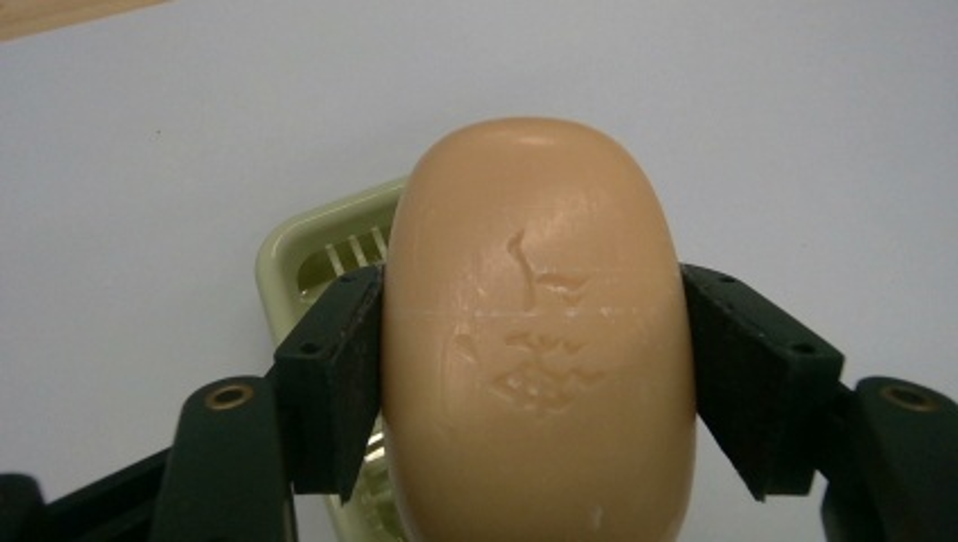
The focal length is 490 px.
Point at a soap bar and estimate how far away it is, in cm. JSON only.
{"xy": [541, 382], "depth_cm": 7.2}
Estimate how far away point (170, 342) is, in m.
0.18
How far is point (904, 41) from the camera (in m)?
0.26
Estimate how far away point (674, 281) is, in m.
0.08
